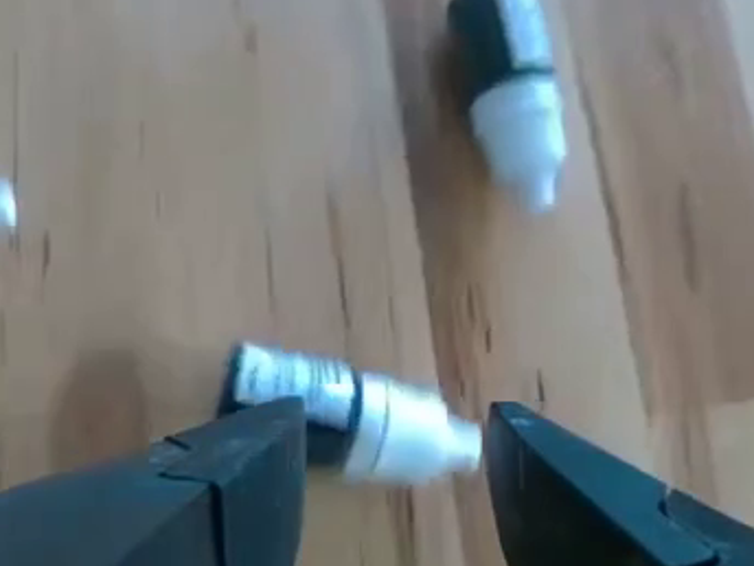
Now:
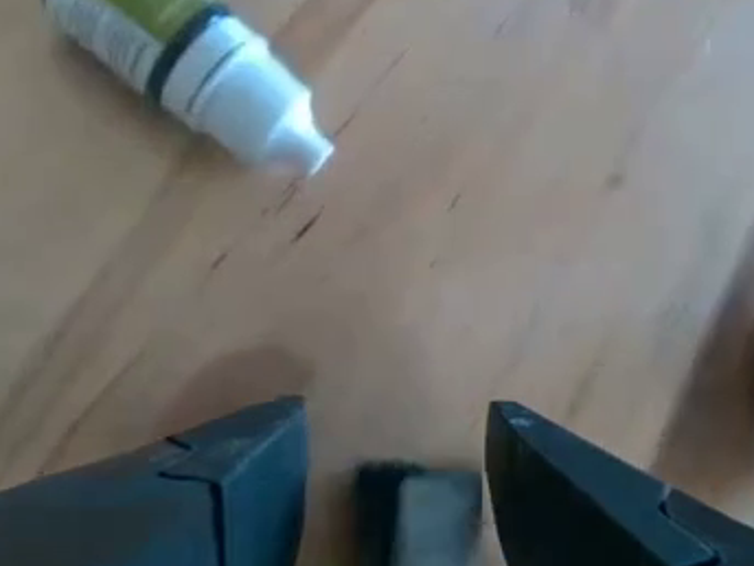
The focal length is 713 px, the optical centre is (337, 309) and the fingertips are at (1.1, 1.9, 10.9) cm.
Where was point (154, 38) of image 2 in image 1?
out of view
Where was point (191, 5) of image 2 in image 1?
out of view
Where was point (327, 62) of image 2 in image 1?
out of view
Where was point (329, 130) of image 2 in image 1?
[7, 174]
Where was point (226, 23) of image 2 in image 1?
out of view
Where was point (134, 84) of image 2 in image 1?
out of view
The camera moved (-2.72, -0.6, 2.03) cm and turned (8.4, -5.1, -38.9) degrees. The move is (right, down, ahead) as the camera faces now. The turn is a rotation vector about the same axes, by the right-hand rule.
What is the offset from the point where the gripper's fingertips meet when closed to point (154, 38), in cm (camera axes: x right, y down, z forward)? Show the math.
Match in image 1: out of view, so can't triangulate
Depth ≈ 10.6 cm
Right of the camera = (x - centre x) * depth / focal length = (154 - 337) * 10.6 / 713 = -2.7 cm
Down from the camera = (y - centre y) * depth / focal length = (38 - 309) * 10.6 / 713 = -4.0 cm
Offset = (right, down, depth) - fingertips = (-2.7, -4.0, 10.6) - (1.1, 1.9, 10.9) = (-3.8, -5.9, -0.3) cm
If I closed now, would that point be between the fingertips? no
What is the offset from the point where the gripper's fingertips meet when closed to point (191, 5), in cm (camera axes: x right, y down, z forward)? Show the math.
Match in image 1: out of view, so can't triangulate
Depth ≈ 10.7 cm
Right of the camera = (x - centre x) * depth / focal length = (191 - 337) * 10.7 / 713 = -2.2 cm
Down from the camera = (y - centre y) * depth / focal length = (5 - 309) * 10.7 / 713 = -4.6 cm
Offset = (right, down, depth) - fingertips = (-2.2, -4.6, 10.7) - (1.1, 1.9, 10.9) = (-3.3, -6.5, -0.2) cm
If I closed now, would that point be between the fingertips? no
